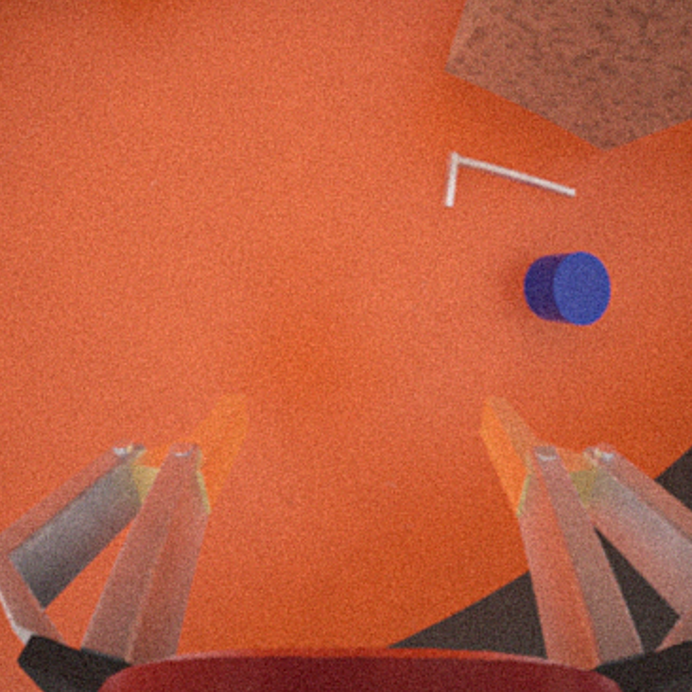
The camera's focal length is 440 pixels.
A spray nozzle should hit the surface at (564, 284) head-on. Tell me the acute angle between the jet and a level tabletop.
88°.

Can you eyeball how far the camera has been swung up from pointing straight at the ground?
9°.

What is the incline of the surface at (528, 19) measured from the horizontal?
90°.

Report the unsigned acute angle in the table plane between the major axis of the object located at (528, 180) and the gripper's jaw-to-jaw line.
7°.

